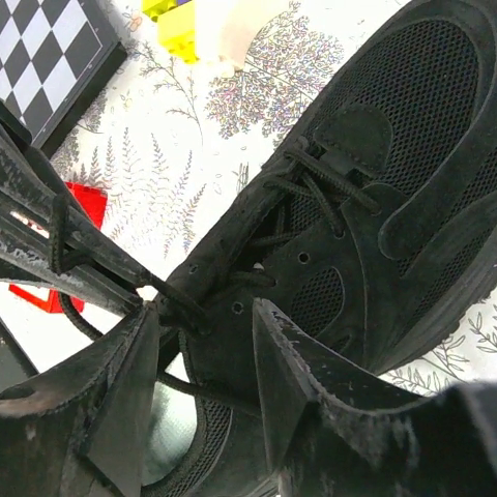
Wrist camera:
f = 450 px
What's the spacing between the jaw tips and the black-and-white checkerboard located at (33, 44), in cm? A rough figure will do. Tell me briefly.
The separation between the fingertips and the black-and-white checkerboard located at (33, 44) measures 37 centimeters.
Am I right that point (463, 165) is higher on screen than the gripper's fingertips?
Yes.
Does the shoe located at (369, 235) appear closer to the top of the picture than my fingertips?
Yes.
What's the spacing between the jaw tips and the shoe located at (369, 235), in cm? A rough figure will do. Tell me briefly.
The separation between the fingertips and the shoe located at (369, 235) measures 7 centimeters.
